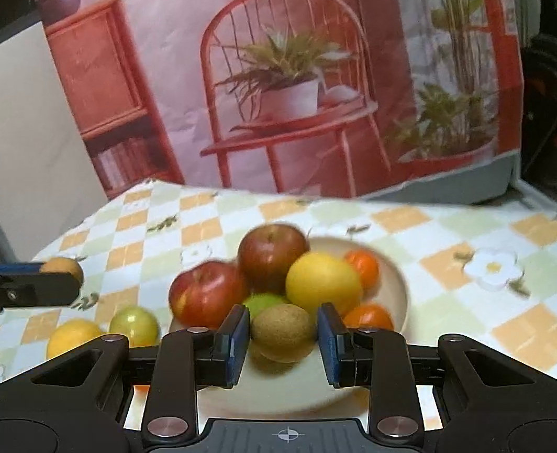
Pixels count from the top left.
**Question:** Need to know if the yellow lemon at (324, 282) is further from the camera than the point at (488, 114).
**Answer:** No

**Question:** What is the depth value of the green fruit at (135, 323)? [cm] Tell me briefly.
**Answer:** About 30.2 cm from the camera.

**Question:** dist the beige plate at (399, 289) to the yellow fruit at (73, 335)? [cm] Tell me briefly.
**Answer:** Roughly 26.6 cm in a straight line.

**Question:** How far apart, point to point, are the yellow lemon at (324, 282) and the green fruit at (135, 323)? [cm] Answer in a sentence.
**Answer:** It comes to 15.8 cm.

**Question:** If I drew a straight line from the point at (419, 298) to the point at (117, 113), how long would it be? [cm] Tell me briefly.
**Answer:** Around 80.2 cm.

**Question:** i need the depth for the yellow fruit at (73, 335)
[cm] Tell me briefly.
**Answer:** Roughly 28.5 cm from the viewpoint.

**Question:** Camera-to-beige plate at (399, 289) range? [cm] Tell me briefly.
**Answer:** Around 28.8 cm.

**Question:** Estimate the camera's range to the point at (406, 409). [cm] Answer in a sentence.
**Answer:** That's 6.3 cm.

